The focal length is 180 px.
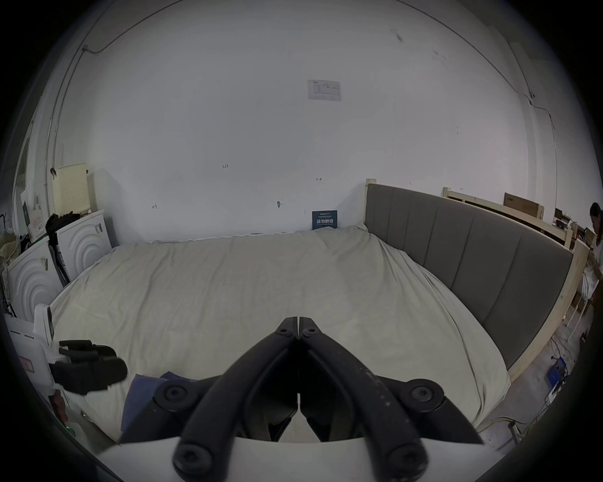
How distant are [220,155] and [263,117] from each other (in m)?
0.370

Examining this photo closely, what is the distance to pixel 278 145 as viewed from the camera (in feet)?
3.370

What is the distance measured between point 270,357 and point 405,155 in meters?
1.488

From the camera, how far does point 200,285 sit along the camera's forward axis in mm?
584

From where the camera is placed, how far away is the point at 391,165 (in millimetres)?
1130

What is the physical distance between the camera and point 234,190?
109.7cm

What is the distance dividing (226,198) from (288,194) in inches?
16.52

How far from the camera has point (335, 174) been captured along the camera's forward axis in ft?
3.700

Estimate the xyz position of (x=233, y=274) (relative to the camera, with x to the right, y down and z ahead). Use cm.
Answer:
(-26.8, 12.9, 66.2)

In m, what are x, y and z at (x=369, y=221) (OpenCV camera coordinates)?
(0.422, -0.123, 1.051)

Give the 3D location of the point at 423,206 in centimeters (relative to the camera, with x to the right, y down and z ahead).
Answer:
(46.1, -13.1, 56.5)

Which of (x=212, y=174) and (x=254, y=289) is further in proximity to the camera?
(x=212, y=174)

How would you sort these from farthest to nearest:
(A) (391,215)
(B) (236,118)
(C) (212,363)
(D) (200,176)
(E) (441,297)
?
(D) (200,176)
(B) (236,118)
(A) (391,215)
(E) (441,297)
(C) (212,363)

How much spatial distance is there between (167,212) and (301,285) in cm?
118.0

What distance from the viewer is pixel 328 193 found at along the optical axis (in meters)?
1.171

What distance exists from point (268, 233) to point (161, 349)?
98.3cm

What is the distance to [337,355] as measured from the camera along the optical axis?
6.6 cm

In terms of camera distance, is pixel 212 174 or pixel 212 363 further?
pixel 212 174

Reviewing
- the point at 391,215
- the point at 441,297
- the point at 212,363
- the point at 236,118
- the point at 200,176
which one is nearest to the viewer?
the point at 212,363

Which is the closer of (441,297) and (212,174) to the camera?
(441,297)

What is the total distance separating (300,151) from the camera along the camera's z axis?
105.5 centimetres

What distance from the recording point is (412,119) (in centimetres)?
99.6

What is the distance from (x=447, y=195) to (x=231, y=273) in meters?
1.738
